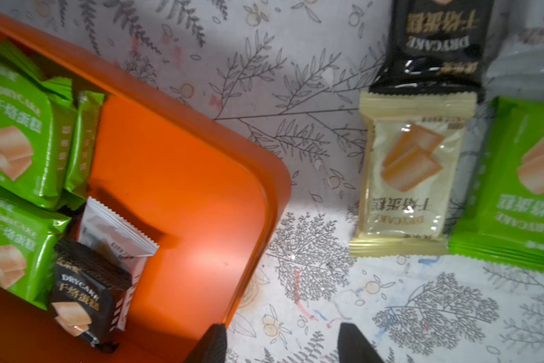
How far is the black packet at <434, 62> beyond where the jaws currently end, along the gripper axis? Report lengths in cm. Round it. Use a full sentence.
The fingertips would draw level with the black packet at <434, 62> after a forward move of 6 cm.
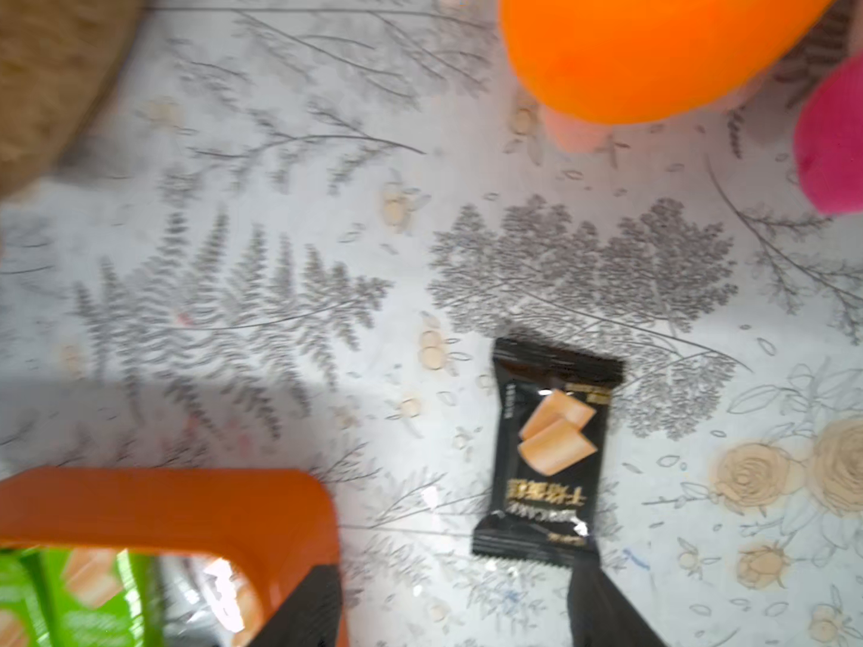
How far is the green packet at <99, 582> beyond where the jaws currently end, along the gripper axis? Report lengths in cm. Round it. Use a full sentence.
The fingertips would draw level with the green packet at <99, 582> after a forward move of 5 cm.
